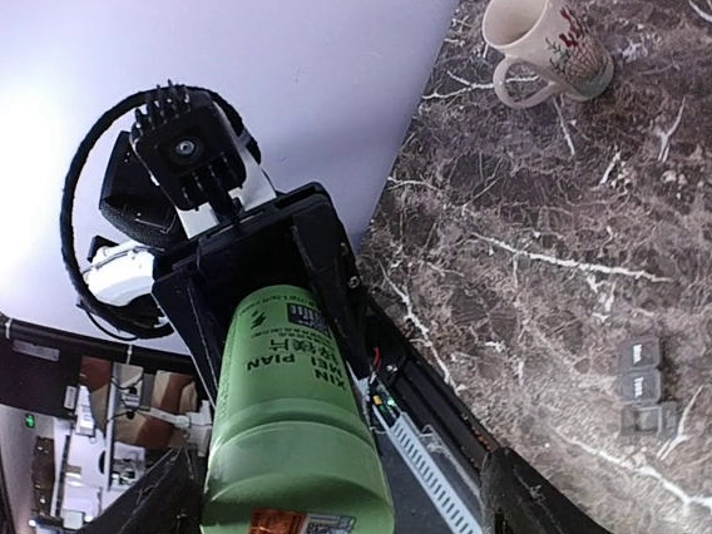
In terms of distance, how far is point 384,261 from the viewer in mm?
725

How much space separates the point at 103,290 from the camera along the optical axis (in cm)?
42.6

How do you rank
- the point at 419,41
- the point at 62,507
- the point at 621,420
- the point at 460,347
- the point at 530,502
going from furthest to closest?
the point at 62,507
the point at 419,41
the point at 460,347
the point at 621,420
the point at 530,502

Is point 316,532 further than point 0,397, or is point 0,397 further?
point 0,397

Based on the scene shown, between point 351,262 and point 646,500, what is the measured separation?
1.093ft

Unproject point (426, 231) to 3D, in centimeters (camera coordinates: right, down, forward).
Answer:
(10.7, -5.4, 64.2)

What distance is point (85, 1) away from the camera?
492mm

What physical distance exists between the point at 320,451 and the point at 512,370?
40.8 cm

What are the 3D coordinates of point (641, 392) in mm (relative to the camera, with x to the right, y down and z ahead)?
(240, 106, 296)

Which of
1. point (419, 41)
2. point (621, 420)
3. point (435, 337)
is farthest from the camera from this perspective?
point (419, 41)

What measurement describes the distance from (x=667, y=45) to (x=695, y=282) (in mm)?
250

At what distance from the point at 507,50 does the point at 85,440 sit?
4.43 metres

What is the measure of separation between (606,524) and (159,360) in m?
0.79

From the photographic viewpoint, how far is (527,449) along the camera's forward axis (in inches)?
15.88

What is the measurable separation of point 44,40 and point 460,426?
0.83 meters

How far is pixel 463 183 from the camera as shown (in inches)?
23.20

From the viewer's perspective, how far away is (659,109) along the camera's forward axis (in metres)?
0.34

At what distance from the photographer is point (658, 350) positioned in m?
0.29

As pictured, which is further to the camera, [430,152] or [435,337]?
[430,152]

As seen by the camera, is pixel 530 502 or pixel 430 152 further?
pixel 430 152

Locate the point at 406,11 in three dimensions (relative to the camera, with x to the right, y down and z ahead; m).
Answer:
(0.099, -0.475, 0.702)

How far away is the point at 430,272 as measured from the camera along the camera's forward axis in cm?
61.4

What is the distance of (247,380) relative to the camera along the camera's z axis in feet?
0.40
